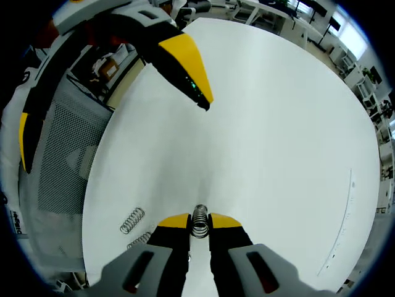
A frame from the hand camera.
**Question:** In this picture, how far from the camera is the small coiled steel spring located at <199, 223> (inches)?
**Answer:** 3.9 inches

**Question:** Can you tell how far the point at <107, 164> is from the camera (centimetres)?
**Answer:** 18.4 centimetres

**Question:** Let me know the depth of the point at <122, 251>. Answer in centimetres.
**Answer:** 14.7 centimetres

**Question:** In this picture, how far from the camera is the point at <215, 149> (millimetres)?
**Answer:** 183 millimetres

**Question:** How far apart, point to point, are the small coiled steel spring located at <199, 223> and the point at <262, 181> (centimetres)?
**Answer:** 11.6 centimetres

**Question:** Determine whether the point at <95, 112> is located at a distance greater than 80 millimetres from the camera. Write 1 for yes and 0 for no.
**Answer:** 1

